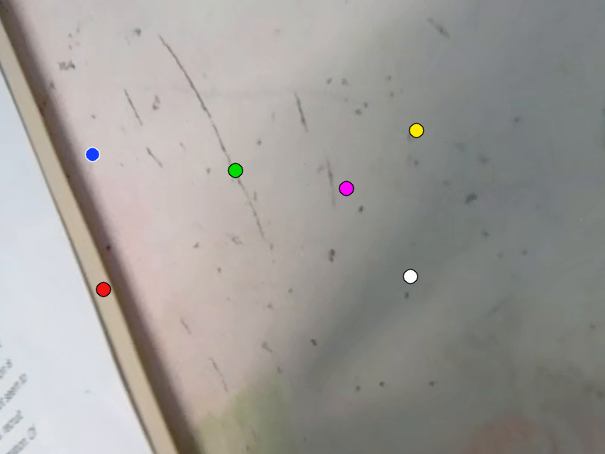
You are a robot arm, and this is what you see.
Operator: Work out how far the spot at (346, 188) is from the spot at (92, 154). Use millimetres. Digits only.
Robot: 70
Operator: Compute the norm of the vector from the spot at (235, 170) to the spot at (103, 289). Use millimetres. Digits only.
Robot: 45
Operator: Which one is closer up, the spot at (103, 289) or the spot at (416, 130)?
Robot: spot at (416, 130)
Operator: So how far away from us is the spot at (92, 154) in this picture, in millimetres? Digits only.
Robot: 150
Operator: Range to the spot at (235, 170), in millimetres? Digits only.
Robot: 128
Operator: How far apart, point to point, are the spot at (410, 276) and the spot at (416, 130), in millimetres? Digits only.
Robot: 24
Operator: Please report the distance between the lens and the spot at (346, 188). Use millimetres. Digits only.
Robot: 114
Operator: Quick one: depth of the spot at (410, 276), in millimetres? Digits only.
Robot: 106
